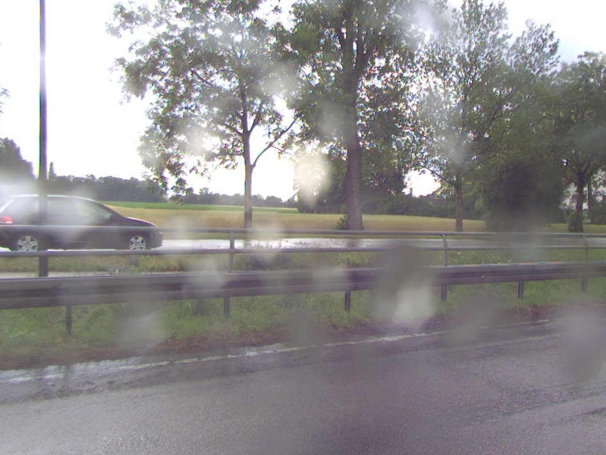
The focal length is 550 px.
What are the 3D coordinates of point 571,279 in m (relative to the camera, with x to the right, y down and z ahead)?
(6.24, 1.17, 12.46)

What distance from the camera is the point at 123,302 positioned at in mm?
7993

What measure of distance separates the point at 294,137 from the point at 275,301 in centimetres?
1754

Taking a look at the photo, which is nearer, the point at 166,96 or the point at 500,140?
the point at 166,96

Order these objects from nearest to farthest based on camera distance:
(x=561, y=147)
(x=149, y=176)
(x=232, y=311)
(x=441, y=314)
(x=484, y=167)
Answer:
(x=232, y=311) → (x=441, y=314) → (x=149, y=176) → (x=484, y=167) → (x=561, y=147)

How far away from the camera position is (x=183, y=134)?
23.2m

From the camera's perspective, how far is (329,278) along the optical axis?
791 centimetres

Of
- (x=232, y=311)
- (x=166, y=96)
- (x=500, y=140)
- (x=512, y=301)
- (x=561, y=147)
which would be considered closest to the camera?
(x=232, y=311)

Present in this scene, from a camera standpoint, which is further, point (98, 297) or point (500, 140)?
point (500, 140)

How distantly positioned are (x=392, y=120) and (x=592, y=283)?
20.1m

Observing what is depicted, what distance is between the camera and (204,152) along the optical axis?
23.7 meters

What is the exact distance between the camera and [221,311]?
7.59 metres

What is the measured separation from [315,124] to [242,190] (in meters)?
4.71

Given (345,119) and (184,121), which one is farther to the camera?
(345,119)

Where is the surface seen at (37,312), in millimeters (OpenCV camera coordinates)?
(-3491, 1074, 7349)

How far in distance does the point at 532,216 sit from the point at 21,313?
36094mm

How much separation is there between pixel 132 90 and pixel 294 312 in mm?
19732

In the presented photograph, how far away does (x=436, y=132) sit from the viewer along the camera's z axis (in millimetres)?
32191

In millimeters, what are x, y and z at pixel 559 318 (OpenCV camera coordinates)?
(3934, 1337, 8229)

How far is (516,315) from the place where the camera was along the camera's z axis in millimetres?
8789

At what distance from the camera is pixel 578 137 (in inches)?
1396

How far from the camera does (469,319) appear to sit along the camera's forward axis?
8.39 m

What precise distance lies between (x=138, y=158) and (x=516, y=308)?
55.5 ft
